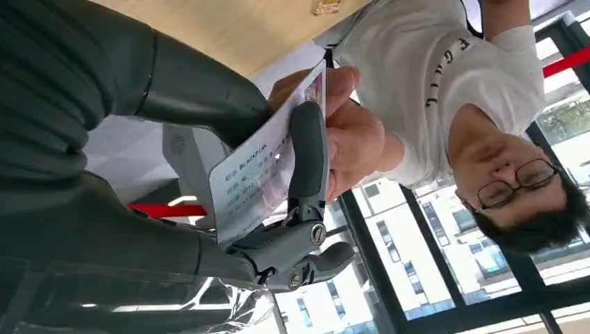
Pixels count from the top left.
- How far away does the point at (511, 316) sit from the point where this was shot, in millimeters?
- 2682 mm, roughly.
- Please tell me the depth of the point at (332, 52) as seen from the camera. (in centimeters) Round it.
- About 91 cm.
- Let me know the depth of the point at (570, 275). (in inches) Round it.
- I'd say 99 in.
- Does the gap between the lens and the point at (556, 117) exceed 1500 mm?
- Yes.
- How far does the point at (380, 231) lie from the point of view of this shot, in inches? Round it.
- Roughly 137 in.
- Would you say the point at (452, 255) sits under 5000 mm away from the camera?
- Yes.
